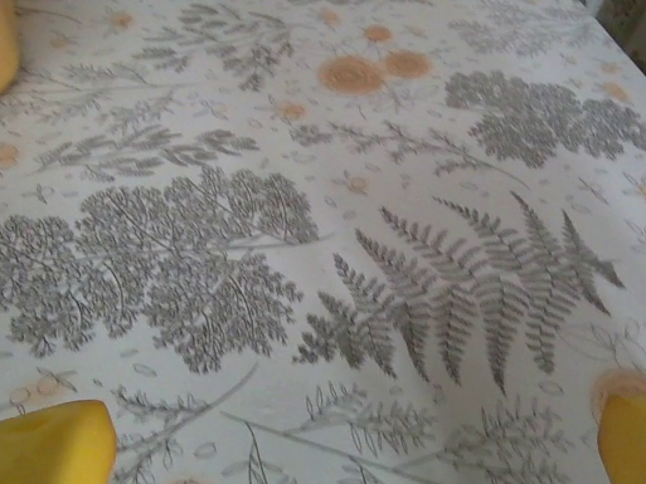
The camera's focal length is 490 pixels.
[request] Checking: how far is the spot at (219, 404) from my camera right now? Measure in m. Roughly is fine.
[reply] The camera is separated from the spot at (219, 404) by 0.18 metres.
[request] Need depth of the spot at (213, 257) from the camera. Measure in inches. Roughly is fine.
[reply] Measured from the camera, the spot at (213, 257) is 9 inches away.
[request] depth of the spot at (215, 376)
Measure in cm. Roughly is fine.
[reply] In this image, the depth of the spot at (215, 376) is roughly 19 centimetres.
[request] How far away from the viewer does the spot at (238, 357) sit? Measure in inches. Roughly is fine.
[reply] The distance between the lens and the spot at (238, 357) is 8 inches.
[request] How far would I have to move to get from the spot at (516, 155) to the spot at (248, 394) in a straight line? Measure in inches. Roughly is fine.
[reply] The estimated distance from the spot at (248, 394) to the spot at (516, 155) is 8 inches.
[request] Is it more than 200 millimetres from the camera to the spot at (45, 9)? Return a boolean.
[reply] True
